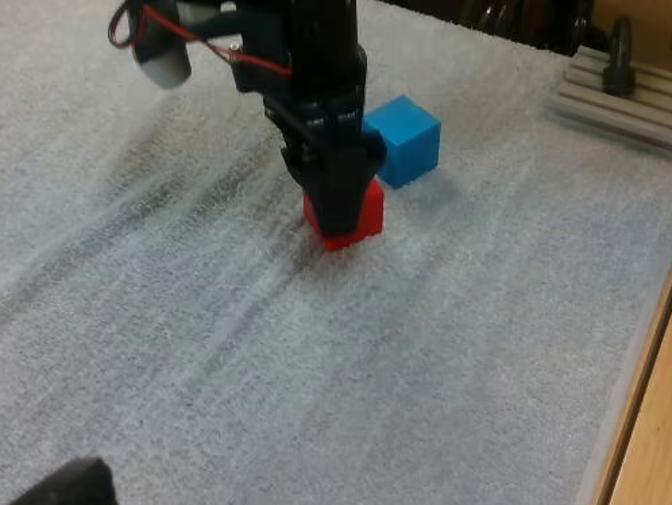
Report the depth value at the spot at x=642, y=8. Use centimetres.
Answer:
Approximately 108.8 centimetres.
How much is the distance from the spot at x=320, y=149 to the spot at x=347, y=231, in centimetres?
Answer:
Approximately 7.7 centimetres.
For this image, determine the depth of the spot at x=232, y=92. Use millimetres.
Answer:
Approximately 627 millimetres.
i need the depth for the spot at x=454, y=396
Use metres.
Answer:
Approximately 0.442 metres.
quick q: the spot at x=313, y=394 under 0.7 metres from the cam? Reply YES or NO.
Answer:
YES.
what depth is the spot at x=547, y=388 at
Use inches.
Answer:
Approximately 17.5 inches.
